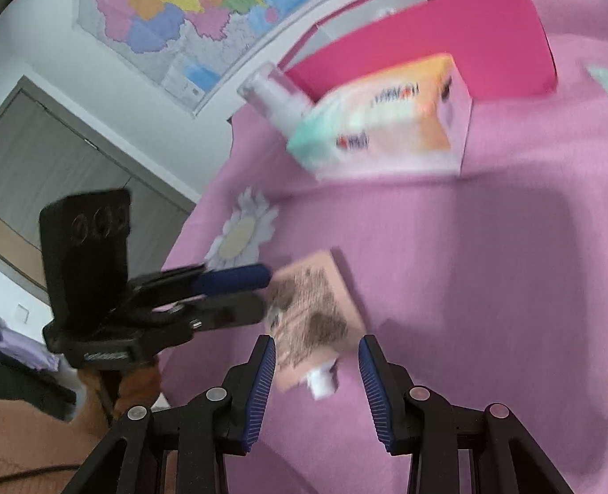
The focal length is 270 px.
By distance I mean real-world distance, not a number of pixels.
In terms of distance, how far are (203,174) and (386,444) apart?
50.90 inches

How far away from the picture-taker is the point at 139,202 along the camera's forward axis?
4.227 ft

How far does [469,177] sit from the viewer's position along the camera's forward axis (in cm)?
13.8

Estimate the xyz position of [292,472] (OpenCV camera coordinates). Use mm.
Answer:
(-8, 122, 111)

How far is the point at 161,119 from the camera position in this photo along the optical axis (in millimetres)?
862

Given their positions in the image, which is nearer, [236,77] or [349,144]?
[349,144]

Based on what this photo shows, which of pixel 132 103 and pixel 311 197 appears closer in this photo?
pixel 311 197

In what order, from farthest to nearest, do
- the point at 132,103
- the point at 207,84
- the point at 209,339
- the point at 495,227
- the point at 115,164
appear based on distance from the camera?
the point at 115,164
the point at 132,103
the point at 207,84
the point at 209,339
the point at 495,227

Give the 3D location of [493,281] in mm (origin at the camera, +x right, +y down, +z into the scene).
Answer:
(86, 14, 102)

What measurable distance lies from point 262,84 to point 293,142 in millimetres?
68

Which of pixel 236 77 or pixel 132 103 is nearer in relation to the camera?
pixel 236 77

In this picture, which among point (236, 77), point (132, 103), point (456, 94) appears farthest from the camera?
point (132, 103)

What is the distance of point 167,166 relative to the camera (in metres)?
1.305

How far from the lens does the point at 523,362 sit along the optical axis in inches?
2.92

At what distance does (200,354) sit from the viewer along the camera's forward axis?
238mm

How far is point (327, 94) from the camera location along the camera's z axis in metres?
0.221

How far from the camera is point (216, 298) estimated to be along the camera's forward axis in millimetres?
144

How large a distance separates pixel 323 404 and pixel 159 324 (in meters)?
0.097

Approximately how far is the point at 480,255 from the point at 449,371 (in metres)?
0.057

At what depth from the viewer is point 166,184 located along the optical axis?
1370 millimetres

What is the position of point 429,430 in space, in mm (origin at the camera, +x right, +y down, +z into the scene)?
(33, 47, 54)

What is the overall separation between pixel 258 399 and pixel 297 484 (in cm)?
8.1

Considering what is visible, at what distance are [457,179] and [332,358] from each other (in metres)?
0.128
